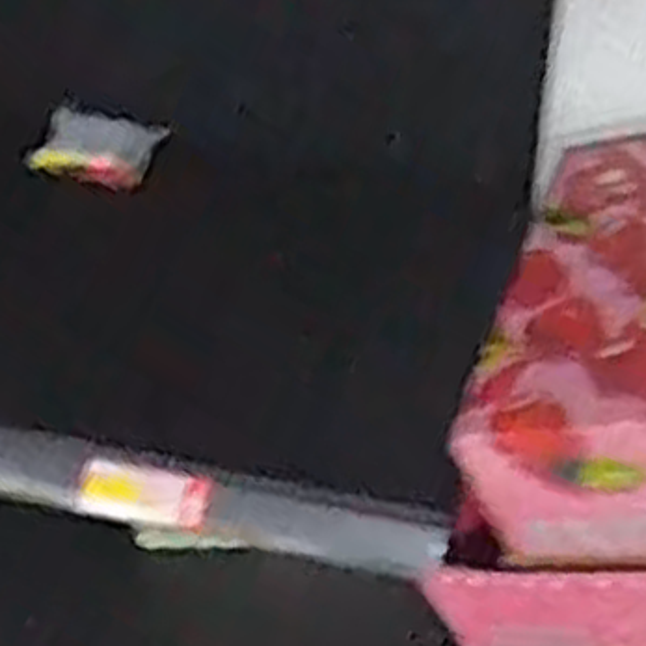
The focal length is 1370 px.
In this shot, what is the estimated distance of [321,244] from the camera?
1337 millimetres

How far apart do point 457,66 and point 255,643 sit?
27.48 inches

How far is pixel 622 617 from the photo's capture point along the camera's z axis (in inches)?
38.90

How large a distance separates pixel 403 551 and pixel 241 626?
59.9cm

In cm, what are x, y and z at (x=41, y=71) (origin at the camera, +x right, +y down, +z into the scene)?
(-25.5, -22.9, 125.7)

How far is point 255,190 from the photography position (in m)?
1.306

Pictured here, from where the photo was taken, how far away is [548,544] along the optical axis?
3.175 feet

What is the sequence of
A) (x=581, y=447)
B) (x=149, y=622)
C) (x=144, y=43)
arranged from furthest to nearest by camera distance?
(x=149, y=622), (x=144, y=43), (x=581, y=447)

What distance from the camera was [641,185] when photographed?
105.7 cm

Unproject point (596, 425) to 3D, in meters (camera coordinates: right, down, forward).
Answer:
(0.181, 0.068, 0.895)

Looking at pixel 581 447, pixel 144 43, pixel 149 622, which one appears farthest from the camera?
pixel 149 622

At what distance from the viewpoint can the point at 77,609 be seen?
4.997ft

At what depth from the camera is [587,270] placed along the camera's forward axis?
1.007m

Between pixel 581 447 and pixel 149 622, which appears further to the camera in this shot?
pixel 149 622

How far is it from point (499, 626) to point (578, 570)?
0.111 metres

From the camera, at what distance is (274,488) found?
39.13 inches

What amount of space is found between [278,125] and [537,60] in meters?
0.249

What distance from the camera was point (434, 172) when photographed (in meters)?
1.256

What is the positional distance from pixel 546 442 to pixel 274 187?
0.481 m

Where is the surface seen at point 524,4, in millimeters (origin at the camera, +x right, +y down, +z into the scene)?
(166, -263, 1116)

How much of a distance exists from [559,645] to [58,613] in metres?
0.671
